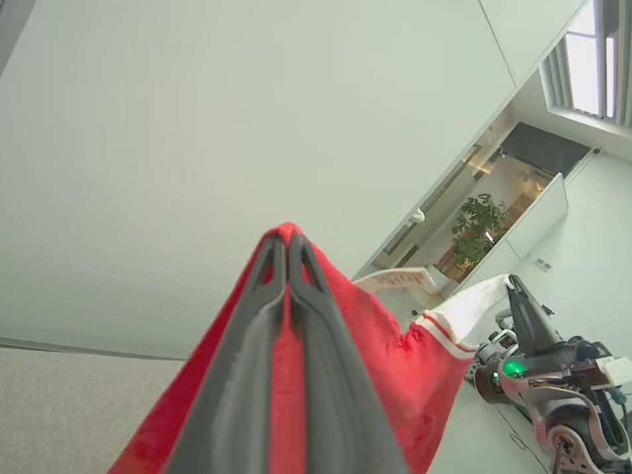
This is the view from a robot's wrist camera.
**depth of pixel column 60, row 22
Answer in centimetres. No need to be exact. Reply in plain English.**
Pixel column 60, row 22 is at a depth of 35 centimetres.

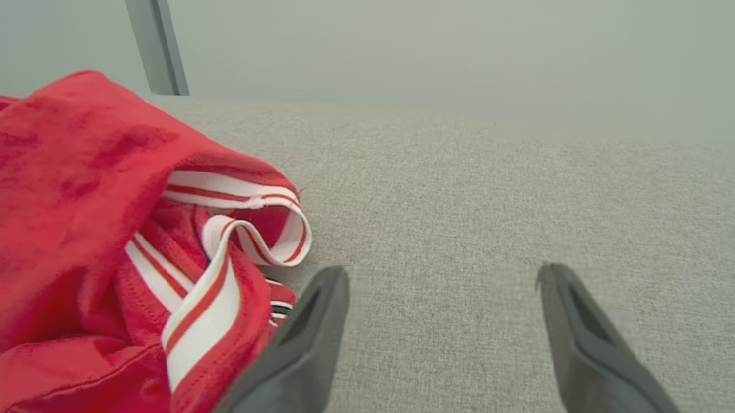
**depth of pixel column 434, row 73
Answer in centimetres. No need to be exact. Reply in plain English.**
Pixel column 434, row 73 is at a depth of 73 centimetres.

